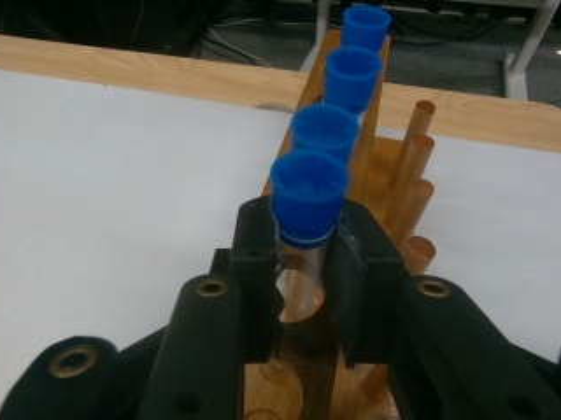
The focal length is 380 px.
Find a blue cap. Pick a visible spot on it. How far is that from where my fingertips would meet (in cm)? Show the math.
Where the fingertips would meet: pixel (292, 231), depth ~ 11.2 cm
Blue cap: pixel (307, 172), depth ~ 7.7 cm
Ahead = object depth - fingertip depth = 7.7 - 11.2 = -3.5 cm
Right of the fingertips ~ 0.0 cm
Down from the fingertips ~ -1.4 cm
Total distance = sqrt(ahead**2 + right**2 + down**2) = sqrt((-3.5)**2 + 0.0**2 + (-1.4)**2) = 3.8 cm
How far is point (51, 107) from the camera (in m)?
0.325
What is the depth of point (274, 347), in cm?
8.1
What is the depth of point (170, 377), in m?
0.050
